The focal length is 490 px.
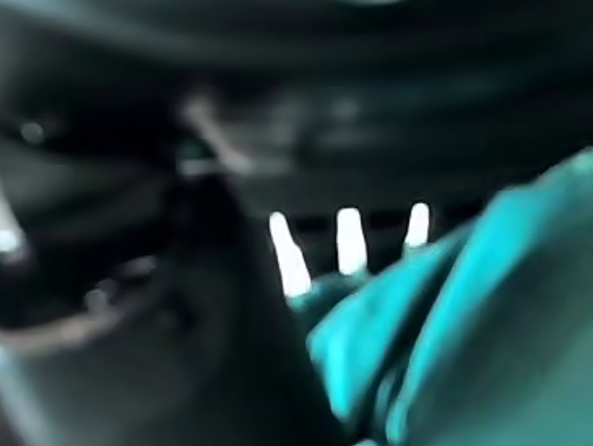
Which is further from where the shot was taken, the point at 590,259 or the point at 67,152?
the point at 590,259

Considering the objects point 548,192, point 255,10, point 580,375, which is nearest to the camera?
point 255,10

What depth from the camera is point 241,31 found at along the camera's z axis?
0.161 ft

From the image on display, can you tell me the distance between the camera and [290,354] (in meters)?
0.068

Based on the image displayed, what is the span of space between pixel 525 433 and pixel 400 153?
54mm

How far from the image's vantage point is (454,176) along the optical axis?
62 millimetres

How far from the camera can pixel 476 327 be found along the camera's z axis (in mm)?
97

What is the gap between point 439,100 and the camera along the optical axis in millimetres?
52

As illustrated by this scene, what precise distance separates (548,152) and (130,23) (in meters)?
0.048

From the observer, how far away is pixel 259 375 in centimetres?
6.3

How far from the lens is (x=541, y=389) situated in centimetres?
8.1

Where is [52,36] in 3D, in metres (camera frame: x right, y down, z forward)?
(-0.022, -0.017, 0.052)

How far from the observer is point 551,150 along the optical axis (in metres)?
0.059

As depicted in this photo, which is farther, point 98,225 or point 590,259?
point 590,259

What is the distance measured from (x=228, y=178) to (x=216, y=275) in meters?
0.012

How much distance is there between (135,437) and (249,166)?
0.116ft

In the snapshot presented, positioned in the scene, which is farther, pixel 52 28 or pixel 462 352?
pixel 462 352

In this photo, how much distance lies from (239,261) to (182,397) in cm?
1.8

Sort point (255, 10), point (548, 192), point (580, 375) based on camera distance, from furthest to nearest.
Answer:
point (548, 192) > point (580, 375) > point (255, 10)

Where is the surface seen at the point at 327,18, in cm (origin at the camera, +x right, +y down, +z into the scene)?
(0.3, -1.8, 4.8)

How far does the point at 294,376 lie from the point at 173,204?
0.028 m

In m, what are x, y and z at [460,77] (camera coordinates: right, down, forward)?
(0.017, -0.015, 0.051)

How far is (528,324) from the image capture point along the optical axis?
0.093 m
